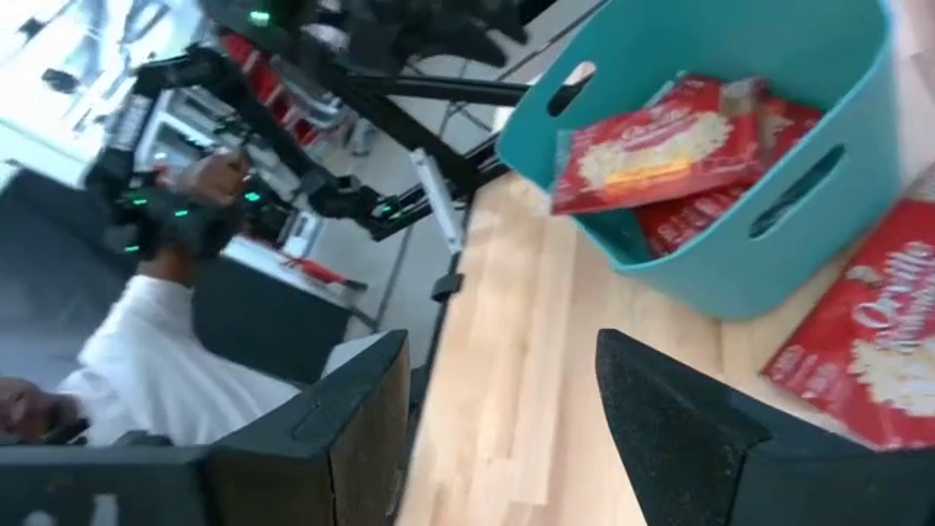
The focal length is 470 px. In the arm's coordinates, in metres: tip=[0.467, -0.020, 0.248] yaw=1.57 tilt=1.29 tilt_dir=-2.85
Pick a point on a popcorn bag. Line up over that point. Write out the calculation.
Popcorn bag: pixel (852, 364)
Spot straight below the gripper: below the image
Offset right in the image ≈ 0.053 m
Offset up in the image ≈ 0.080 m
Image right, in the arm's axes = (cos(yaw), sin(yaw)) = (cos(1.57), sin(1.57)) = (0.001, 1.000)
Image up, in the arm's axes = (-sin(yaw), cos(yaw)) = (-1.000, 0.001)
Move = offset right * image right + offset up * image up = 0.053 * (0.001, 1.000) + 0.080 * (-1.000, 0.001) = (-0.080, 0.053) m
New position = tip + move = (0.467, -0.020) + (-0.080, 0.053) = (0.387, 0.033) m
Length of the move = sqrt((-0.080)^2 + 0.053^2) = 0.096 m
Lined up to begin with (within 0.02 m)? 0.096 >= 0.02, so no
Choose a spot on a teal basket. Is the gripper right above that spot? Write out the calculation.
Teal basket: pixel (813, 44)
Spot straight below the gripper: below the image
Offset right in the image ≈ 0.137 m
Offset up in the image ≈ 0.236 m
Image right, in the arm's axes = (cos(yaw), sin(yaw)) = (cos(1.57), sin(1.57)) = (0.001, 1.000)
Image up, in the arm's axes = (-sin(yaw), cos(yaw)) = (-1.000, 0.001)
Move = offset right * image right + offset up * image up = 0.137 * (0.001, 1.000) + 0.236 * (-1.000, 0.001) = (-0.236, 0.137) m
New position = tip + move = (0.467, -0.020) + (-0.236, 0.137) = (0.231, 0.117) m
Length of the move = sqrt((-0.236)^2 + 0.137^2) = 0.273 m
Lined up (within 0.02 m)? 0.273 >= 0.02, so no
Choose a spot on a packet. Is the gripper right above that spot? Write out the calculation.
Packet: pixel (677, 148)
Spot straight below the gripper: below the image
Offset right in the image ≈ 0.042 m
Offset up in the image ≈ 0.252 m
Image right, in the arm's axes = (cos(yaw), sin(yaw)) = (cos(1.57), sin(1.57)) = (0.001, 1.000)
Image up, in the arm's axes = (-sin(yaw), cos(yaw)) = (-1.000, 0.001)
Move = offset right * image right + offset up * image up = 0.042 * (0.001, 1.000) + 0.252 * (-1.000, 0.001) = (-0.252, 0.042) m
New position = tip + move = (0.467, -0.020) + (-0.252, 0.042) = (0.215, 0.022) m
Length of the move = sqrt((-0.252)^2 + 0.042^2) = 0.255 m
Lined up (within 0.02 m)? 0.255 >= 0.02, so no
